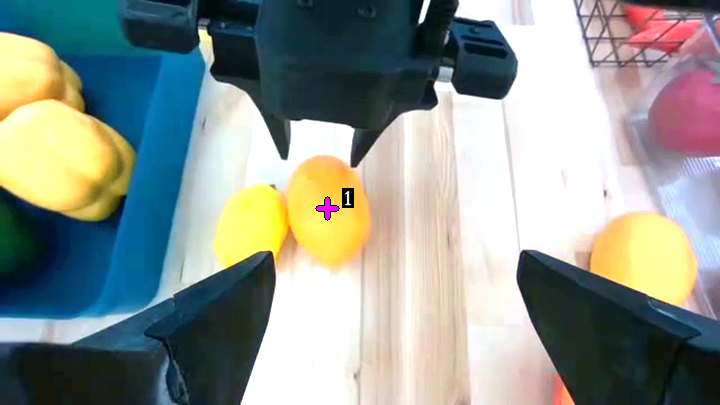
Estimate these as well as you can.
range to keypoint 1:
0.236 meters
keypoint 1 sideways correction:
0.034 meters left
